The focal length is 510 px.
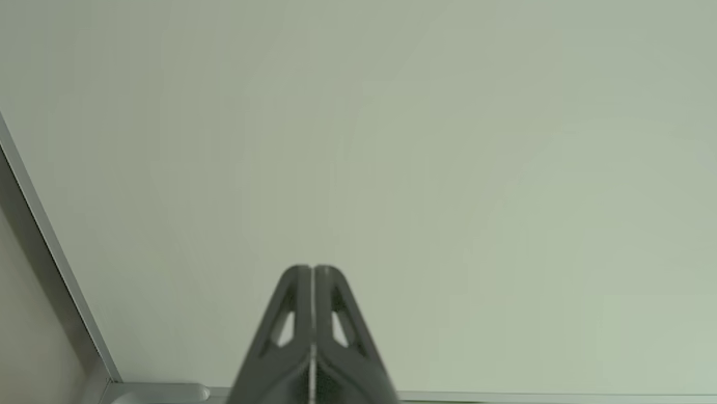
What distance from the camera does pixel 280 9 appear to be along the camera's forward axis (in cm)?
51.7

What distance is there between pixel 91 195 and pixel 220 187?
6.94 inches

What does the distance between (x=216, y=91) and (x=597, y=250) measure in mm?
507

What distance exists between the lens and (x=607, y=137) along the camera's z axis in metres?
0.587

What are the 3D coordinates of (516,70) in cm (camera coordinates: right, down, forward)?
(15.8, -13.2, 54.8)

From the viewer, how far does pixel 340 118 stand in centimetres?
57.9

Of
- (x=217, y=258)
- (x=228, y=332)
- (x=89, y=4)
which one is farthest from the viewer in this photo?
(x=228, y=332)

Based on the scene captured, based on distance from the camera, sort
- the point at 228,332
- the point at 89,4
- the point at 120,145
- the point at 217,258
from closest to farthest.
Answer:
the point at 89,4 < the point at 120,145 < the point at 217,258 < the point at 228,332

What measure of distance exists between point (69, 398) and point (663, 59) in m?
0.969

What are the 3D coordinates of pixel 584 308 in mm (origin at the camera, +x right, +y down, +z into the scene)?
(315, 150, 733)

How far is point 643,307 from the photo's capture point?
728 mm

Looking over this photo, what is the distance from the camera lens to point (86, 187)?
625 millimetres

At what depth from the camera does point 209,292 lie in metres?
0.727

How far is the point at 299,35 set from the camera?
53.2 cm

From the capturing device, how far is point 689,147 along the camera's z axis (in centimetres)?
59.1

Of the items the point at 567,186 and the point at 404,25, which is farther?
the point at 567,186

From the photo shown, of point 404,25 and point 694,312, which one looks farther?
point 694,312

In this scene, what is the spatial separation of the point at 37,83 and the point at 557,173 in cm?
60.5

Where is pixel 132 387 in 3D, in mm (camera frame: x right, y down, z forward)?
(-405, 334, 843)

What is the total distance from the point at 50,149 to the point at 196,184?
0.186 m

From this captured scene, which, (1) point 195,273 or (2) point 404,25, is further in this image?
(1) point 195,273

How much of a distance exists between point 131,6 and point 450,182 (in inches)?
15.73

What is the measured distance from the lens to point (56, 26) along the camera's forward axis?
1.700 feet
